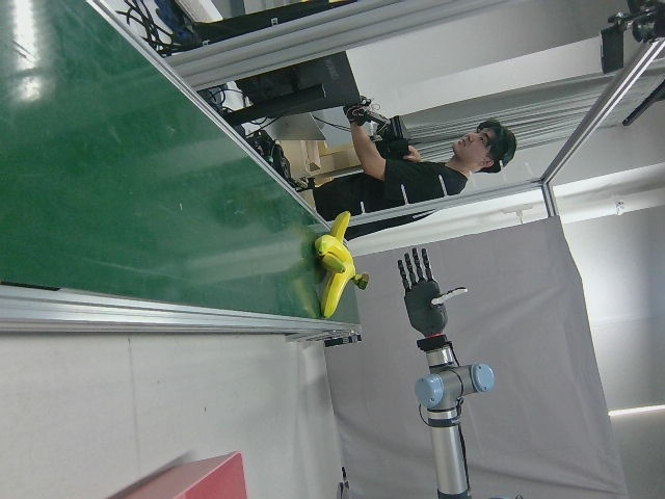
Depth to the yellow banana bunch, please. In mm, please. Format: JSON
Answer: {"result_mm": 1173}
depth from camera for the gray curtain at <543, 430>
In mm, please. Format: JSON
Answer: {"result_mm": 1629}
